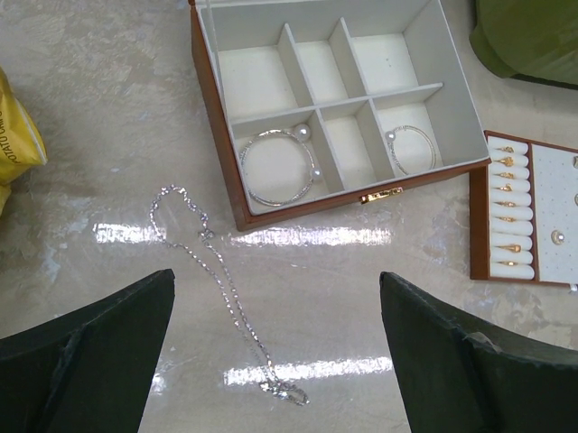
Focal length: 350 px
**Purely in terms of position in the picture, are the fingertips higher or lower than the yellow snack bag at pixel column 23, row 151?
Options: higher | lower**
lower

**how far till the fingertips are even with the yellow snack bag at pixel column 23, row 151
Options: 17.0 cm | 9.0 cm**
9.0 cm

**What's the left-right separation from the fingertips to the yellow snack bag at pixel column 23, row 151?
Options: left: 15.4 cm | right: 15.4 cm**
left: 15.4 cm

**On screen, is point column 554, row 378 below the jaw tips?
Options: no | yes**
yes

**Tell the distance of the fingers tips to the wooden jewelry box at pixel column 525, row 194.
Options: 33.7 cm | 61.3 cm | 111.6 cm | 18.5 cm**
33.7 cm

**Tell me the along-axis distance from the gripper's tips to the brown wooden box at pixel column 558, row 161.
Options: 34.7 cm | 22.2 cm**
22.2 cm

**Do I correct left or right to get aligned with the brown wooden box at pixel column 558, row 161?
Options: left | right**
right

